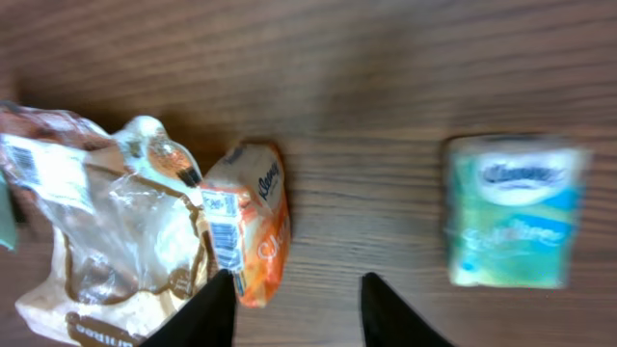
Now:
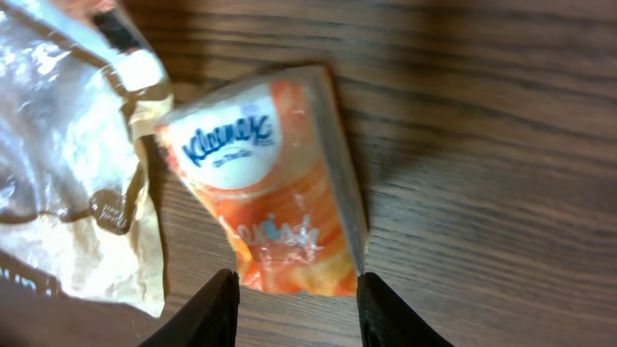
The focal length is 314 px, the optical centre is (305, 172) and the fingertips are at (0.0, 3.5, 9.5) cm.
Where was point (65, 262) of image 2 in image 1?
[150, 324]
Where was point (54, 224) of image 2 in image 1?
[148, 296]
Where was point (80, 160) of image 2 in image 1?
[164, 252]
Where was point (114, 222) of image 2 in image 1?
[184, 290]
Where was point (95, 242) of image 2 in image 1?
[172, 307]
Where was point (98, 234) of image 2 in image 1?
[174, 301]
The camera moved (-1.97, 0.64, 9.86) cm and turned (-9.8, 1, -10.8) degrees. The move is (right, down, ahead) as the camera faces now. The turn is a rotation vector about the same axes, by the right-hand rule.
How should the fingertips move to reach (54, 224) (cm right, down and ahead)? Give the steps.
Match in image 1: (148, 296)
Lens distortion: small
With the camera's turn undone = (148, 296) rotated by (9.8, -1, 10.8) degrees = (133, 208)
Shift in x = 133 - 54 = 79 px
Pixels from centre = 133 - 305 = -172 px
Depth = (focal length · move right - pixels from centre · move ahead) / shift = (314 · (-1.97) - (-172) · 9.86) / 79 = (-618.58 - (-1695.92)) / 79 = 1077.34 / 79 = 13.6 cm
Right of the camera ≈ -11.0 cm
Down from the camera ≈ 2.3 cm
Offset = (right, down, depth) - fingertips = (-11.0, 2.3, 13.6) - (0.0, 3.5, 9.5) = (-11.0, -1.2, 4.1) cm
Is that point where the fingertips would close? no
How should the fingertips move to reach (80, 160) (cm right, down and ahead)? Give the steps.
Match in image 1: (164, 252)
Lens distortion: small
With the camera's turn undone = (164, 252) rotated by (9.8, -1, 10.8) degrees = (153, 170)
Shift in x = 153 - 80 = 73 px
Pixels from centre = 153 - 305 = -152 px
Depth = (focal length · move right - pixels from centre · move ahead) / shift = (314 · (-1.97) - (-152) · 9.86) / 73 = (-618.58 - (-1498.72)) / 73 = 880.14 / 73 = 12.1 cm
Right of the camera = (x - centre x) · depth / focal length = (80 - 305) · 12.1 / 314 = -8.7 cm
Down from the camera = (y - centre y) · depth / focal length = (160 - 172) · 12.1 / 314 = -0.5 cm
Offset = (right, down, depth) - fingertips = (-8.7, -0.5, 12.1) - (0.0, 3.5, 9.5) = (-8.7, -4.0, 2.6) cm
Is that point where the fingertips would close? no
